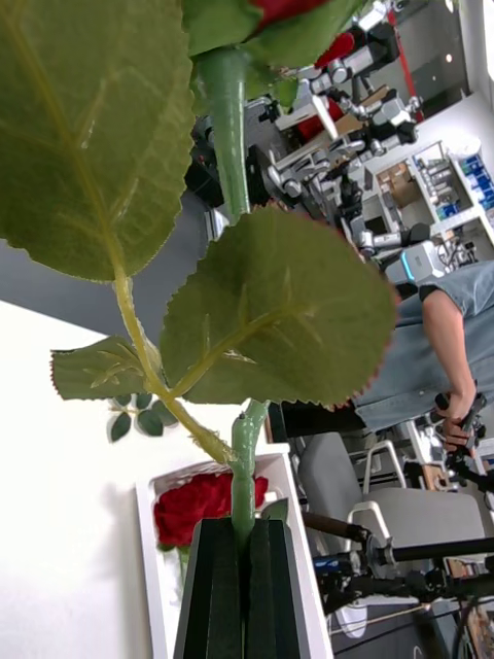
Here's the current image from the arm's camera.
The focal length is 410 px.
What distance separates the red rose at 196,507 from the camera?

52.2 centimetres

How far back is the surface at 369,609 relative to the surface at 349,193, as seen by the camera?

93.2 centimetres

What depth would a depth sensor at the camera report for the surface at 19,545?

40.9 centimetres

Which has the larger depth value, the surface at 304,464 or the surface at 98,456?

the surface at 304,464

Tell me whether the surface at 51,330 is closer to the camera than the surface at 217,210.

yes

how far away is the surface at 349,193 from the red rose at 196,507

162.6 centimetres

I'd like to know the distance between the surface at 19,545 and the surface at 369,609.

308.2 centimetres

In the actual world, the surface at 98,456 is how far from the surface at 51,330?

17.8 centimetres

